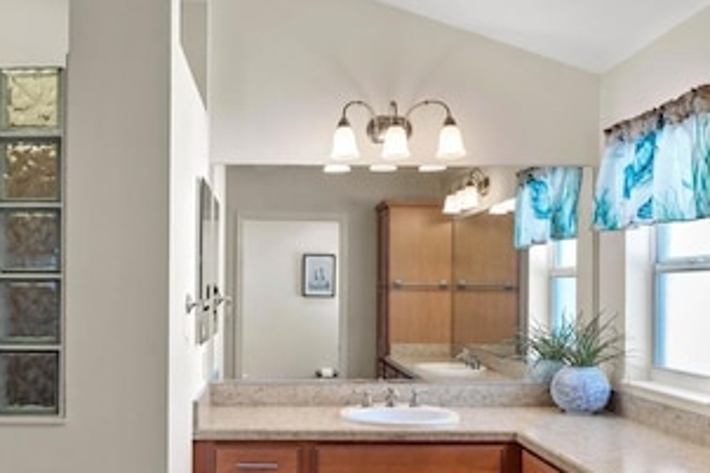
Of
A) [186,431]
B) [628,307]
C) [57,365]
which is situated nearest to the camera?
[57,365]

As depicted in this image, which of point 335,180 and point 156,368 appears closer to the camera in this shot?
point 156,368

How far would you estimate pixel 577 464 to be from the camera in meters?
2.35

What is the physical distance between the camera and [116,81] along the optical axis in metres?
2.05

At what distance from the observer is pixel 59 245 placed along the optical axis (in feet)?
6.67

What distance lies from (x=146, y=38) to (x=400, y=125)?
5.11 ft

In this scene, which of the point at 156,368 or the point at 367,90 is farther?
the point at 367,90

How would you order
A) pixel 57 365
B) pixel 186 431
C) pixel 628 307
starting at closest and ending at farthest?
pixel 57 365 < pixel 186 431 < pixel 628 307

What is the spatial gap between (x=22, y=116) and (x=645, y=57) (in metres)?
2.44

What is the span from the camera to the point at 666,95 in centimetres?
311

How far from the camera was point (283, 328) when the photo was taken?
3384mm

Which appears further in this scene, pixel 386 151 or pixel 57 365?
pixel 386 151

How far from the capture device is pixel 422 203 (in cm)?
352

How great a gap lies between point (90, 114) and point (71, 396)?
772mm

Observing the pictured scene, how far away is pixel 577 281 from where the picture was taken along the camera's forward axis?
353 centimetres

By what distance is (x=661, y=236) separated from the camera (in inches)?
126

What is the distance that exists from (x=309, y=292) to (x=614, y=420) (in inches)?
54.0

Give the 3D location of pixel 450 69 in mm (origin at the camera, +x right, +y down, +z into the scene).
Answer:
(416, -748, 3536)

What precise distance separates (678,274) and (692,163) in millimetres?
468

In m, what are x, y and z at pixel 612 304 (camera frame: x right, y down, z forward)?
(1.10, 0.30, 3.43)

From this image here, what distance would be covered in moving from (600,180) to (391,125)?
0.95 meters

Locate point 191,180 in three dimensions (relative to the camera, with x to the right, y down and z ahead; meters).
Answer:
(-0.57, -0.20, 2.62)

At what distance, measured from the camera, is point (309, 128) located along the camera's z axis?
3.43 meters
